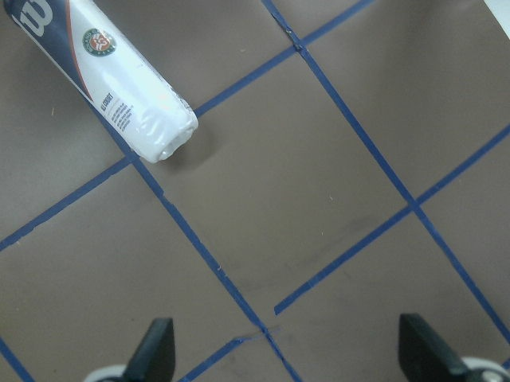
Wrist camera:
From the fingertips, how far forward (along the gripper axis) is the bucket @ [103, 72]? In the pointing direction, the distance still to close between the jaws and the bucket @ [103, 72] is 20.9 cm.
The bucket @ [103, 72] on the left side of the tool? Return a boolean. true
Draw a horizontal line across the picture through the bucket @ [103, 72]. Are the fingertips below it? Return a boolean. True.
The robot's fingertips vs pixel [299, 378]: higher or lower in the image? The robot's fingertips are higher in the image.
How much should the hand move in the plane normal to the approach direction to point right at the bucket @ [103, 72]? To line the gripper up with the bucket @ [103, 72] in its own frame, it should move 16.0 cm left and 15.2 cm up.
